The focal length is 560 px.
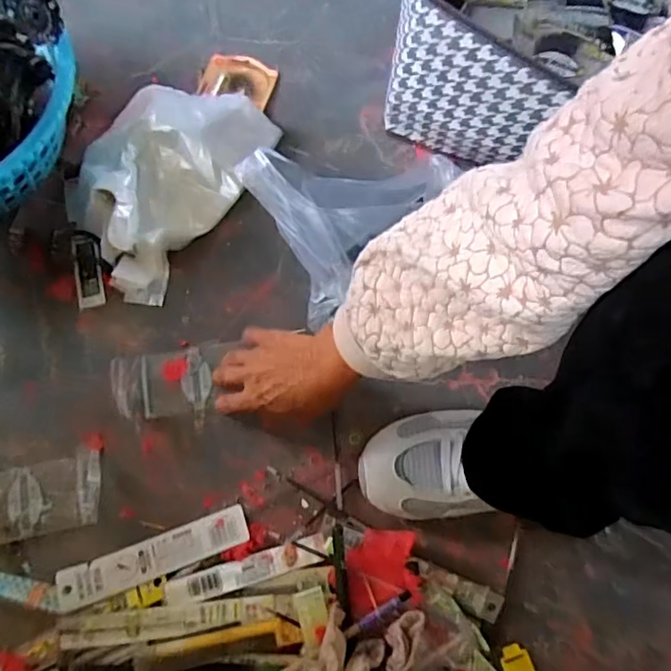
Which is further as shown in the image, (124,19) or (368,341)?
(124,19)

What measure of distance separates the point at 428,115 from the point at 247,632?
549 mm

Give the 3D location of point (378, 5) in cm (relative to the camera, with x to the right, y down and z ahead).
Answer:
(5.8, -44.1, 75.0)

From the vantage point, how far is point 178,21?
0.723 m

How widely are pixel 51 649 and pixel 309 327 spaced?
0.372m

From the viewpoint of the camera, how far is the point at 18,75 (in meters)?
0.524

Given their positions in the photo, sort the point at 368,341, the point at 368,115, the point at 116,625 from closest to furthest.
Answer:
the point at 368,341 → the point at 116,625 → the point at 368,115

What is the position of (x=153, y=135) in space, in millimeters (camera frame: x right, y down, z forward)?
(-199, -219, 614)

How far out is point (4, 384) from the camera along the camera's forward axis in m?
0.557

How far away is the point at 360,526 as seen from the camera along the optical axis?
1.720 feet

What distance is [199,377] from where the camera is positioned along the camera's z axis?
1.879 feet

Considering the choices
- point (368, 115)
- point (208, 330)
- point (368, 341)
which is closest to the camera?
point (368, 341)

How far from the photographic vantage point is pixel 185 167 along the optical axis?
0.626 metres

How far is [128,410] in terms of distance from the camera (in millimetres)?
555

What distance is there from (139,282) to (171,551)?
27.5 centimetres

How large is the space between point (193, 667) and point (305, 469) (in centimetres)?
19.0

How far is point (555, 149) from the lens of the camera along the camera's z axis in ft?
0.804

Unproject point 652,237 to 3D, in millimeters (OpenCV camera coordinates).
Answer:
(118, -36, 208)

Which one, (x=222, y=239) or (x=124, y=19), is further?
(x=124, y=19)

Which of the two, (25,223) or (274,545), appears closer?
(274,545)

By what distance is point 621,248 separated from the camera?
0.217 metres

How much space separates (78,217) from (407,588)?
50.9cm

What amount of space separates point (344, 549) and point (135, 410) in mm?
244
